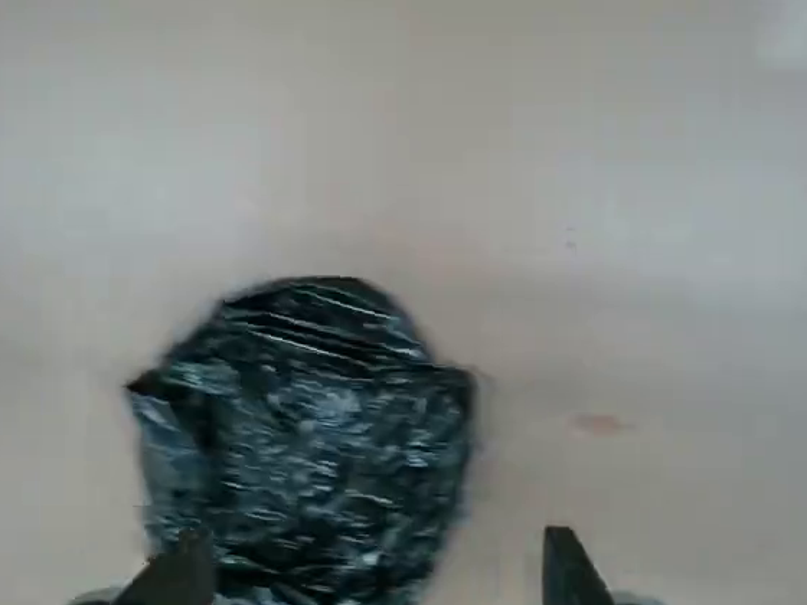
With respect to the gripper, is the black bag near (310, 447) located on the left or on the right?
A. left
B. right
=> A
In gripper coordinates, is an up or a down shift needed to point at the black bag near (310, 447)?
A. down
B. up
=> A
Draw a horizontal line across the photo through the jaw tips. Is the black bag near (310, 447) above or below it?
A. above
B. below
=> A
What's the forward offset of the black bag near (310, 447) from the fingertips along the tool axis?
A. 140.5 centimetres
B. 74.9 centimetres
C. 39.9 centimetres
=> C
